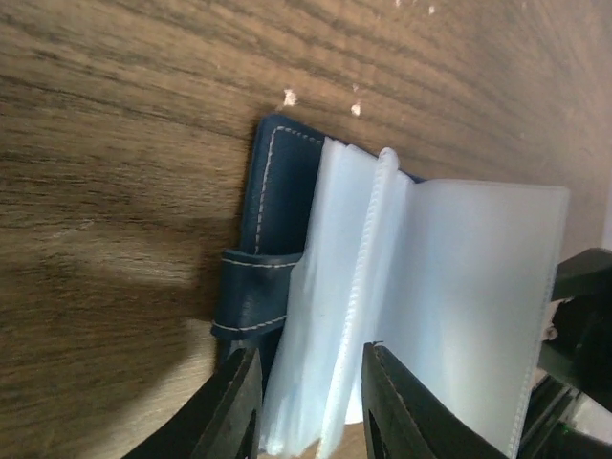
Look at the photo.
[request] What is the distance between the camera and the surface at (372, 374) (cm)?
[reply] 8.0 cm
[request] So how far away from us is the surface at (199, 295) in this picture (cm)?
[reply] 10.1 cm
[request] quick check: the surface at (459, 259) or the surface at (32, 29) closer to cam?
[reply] the surface at (32, 29)
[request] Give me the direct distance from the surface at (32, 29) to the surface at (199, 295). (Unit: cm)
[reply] 6.8 cm
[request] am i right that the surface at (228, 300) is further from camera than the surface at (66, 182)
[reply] yep
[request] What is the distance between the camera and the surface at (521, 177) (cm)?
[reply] 28.0 cm
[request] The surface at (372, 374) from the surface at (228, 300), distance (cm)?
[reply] 4.2 cm
